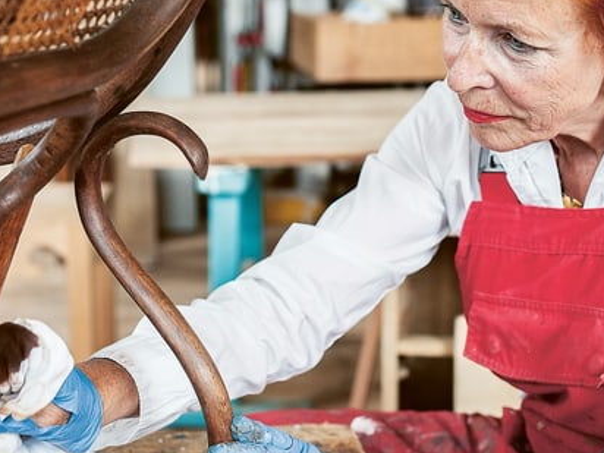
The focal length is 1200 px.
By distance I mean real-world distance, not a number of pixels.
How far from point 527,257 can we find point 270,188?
4.43 metres

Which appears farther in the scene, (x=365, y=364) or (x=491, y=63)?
(x=365, y=364)

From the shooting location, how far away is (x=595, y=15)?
120 cm

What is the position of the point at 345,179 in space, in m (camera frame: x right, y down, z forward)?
(0.15, -0.17, 4.32)

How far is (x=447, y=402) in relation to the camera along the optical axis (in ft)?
9.48

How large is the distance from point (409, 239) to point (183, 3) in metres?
0.71

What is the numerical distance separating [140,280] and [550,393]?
0.63 m

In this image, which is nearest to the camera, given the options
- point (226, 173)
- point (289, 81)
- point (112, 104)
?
point (112, 104)

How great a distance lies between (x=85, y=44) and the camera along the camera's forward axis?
73 centimetres

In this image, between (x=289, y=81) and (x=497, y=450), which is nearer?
(x=497, y=450)

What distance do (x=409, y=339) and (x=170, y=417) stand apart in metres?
1.50

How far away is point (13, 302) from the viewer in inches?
158

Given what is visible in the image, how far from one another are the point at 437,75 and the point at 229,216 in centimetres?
126

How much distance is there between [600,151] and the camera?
1381mm

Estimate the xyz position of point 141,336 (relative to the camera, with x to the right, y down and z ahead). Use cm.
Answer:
(-16, 11, 122)

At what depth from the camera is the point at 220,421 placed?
41.2 inches

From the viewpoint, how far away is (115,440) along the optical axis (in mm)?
1160

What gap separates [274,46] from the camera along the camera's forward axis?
5770 mm

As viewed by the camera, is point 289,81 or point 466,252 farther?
point 289,81

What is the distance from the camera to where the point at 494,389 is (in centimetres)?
250

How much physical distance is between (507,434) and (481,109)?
0.48 m

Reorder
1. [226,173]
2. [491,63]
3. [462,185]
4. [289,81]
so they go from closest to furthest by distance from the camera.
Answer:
1. [491,63]
2. [462,185]
3. [226,173]
4. [289,81]
